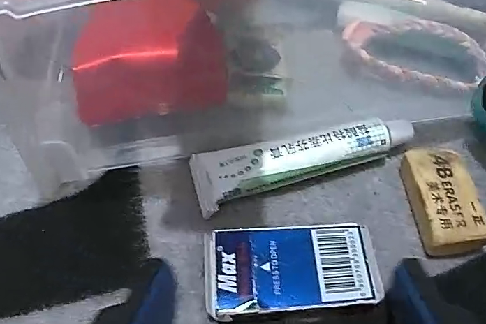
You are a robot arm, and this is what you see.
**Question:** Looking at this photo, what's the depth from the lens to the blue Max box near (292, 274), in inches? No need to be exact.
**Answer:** 5 inches.

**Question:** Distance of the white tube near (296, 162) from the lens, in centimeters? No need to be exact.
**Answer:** 15 centimeters.

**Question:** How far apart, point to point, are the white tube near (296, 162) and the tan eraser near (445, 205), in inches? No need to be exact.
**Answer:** 2 inches.

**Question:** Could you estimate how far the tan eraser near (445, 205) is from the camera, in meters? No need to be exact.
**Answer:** 0.14 meters.

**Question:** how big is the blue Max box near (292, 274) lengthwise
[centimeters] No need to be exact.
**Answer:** 5 centimeters.

